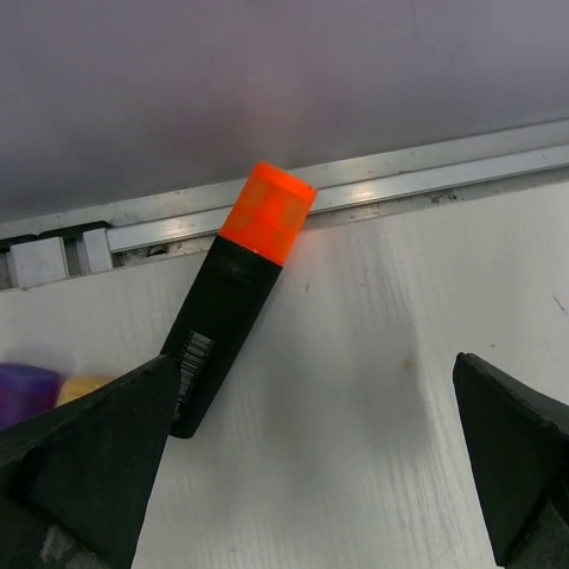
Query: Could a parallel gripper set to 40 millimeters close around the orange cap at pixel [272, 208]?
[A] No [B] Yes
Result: [B]
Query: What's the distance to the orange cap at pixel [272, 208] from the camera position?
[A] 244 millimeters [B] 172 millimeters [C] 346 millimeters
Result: [B]
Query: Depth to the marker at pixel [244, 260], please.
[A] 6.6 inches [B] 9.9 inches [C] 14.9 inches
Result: [A]
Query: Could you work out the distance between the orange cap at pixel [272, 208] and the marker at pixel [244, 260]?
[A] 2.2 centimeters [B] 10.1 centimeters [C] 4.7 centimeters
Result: [A]
